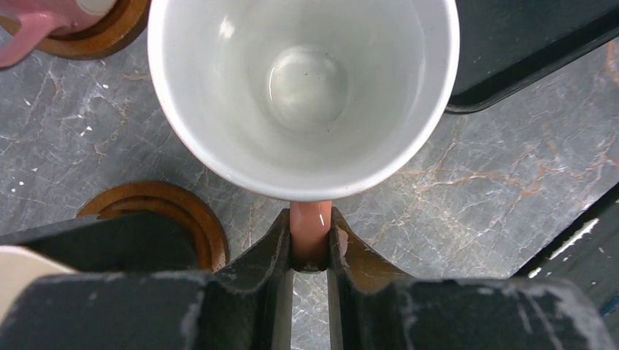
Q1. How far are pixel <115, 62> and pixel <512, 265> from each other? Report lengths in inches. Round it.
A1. 13 inches

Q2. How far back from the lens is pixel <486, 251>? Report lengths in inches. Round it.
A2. 9 inches

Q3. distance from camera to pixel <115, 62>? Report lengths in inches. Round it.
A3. 8 inches

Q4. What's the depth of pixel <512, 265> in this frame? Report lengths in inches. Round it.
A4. 9 inches

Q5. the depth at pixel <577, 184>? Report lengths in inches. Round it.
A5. 9 inches

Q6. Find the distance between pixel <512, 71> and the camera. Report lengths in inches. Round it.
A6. 9 inches

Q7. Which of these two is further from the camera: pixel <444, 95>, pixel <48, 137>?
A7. Pixel <48, 137>

